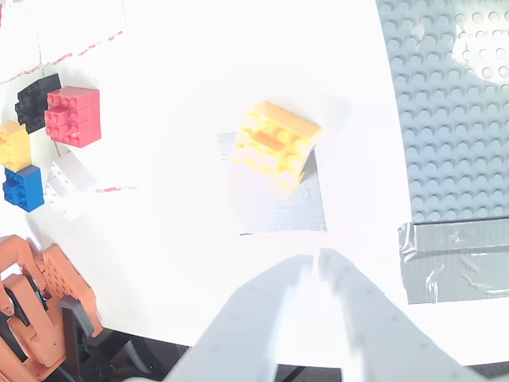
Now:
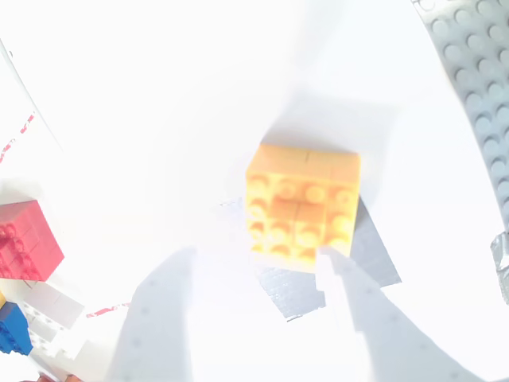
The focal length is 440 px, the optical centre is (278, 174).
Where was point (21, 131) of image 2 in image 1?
[109, 39]
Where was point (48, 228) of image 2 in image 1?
[98, 113]
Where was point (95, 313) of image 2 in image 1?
[103, 190]
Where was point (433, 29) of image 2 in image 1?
[391, 62]
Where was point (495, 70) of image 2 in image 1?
[428, 101]
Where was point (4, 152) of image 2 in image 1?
[88, 48]
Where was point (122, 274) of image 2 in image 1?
[139, 163]
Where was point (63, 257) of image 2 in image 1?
[99, 137]
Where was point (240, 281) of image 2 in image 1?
[219, 191]
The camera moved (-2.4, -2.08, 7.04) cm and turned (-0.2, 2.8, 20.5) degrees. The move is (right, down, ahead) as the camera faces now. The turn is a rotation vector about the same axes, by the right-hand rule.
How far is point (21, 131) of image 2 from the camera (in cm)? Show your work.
Match in image 1: (109, 39)
Lens distortion: too large to triangulate
Depth ~ 15.7 cm
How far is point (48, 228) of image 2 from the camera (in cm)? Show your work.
Match in image 1: (98, 113)
Lens distortion: too large to triangulate
Depth ~ 17.8 cm
